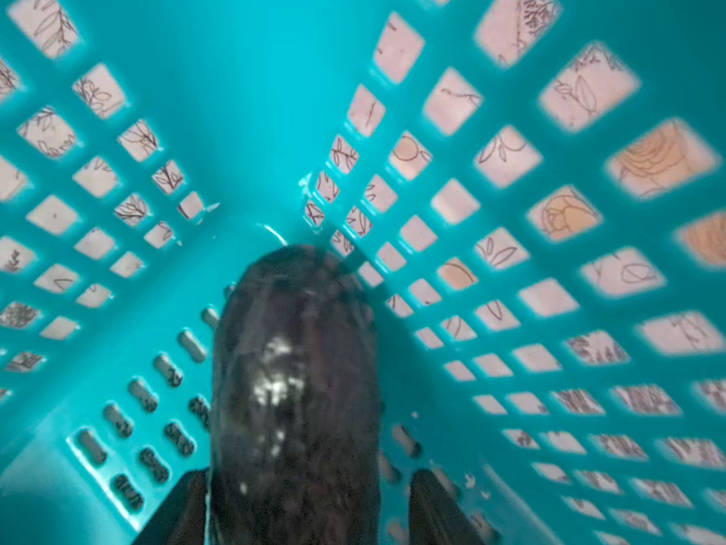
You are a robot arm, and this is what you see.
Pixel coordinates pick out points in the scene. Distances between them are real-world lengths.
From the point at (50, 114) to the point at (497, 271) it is 7.9 cm.
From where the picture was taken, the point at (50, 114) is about 6.2 cm away.
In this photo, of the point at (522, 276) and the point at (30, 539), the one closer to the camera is the point at (522, 276).
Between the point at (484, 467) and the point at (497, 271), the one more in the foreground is the point at (497, 271).
